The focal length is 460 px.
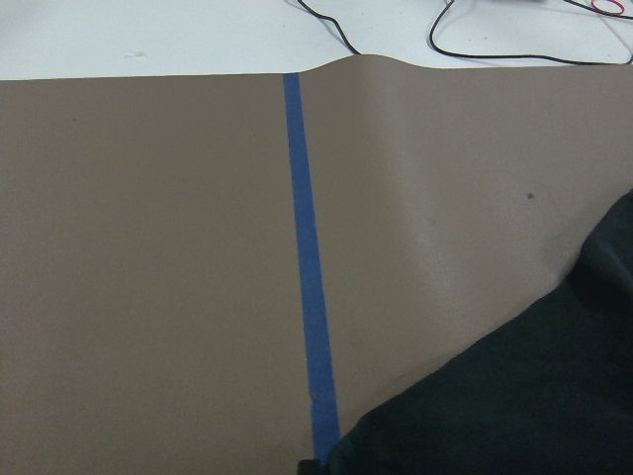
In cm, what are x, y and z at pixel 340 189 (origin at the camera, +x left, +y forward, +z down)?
(-1.3, 24.4, -2.7)

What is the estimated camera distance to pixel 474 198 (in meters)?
0.24

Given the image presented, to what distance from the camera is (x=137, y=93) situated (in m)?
0.29

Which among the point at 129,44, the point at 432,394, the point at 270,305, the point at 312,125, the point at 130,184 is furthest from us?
the point at 129,44

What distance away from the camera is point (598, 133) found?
10.96 inches

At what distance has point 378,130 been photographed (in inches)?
10.71

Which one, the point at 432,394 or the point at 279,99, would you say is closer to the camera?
the point at 432,394

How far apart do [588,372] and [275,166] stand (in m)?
0.17

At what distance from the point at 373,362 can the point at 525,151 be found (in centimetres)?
16.1

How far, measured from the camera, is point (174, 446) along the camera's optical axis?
0.546 ft

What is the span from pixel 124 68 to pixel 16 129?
9.58 inches

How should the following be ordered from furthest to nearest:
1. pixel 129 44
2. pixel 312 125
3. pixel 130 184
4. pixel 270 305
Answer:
1. pixel 129 44
2. pixel 312 125
3. pixel 130 184
4. pixel 270 305

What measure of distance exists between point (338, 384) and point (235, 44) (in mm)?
444

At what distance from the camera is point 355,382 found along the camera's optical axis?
0.18 meters

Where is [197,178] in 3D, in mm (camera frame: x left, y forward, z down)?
(64, 246, -33)

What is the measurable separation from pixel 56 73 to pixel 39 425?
0.42m

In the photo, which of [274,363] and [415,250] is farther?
[415,250]

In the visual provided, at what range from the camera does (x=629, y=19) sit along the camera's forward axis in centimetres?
58.1

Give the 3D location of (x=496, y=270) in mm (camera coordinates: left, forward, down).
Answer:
(-84, 216, 14)

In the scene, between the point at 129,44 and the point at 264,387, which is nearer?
the point at 264,387

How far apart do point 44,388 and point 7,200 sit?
10.9 cm

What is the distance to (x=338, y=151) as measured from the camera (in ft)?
0.85

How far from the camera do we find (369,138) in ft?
0.88
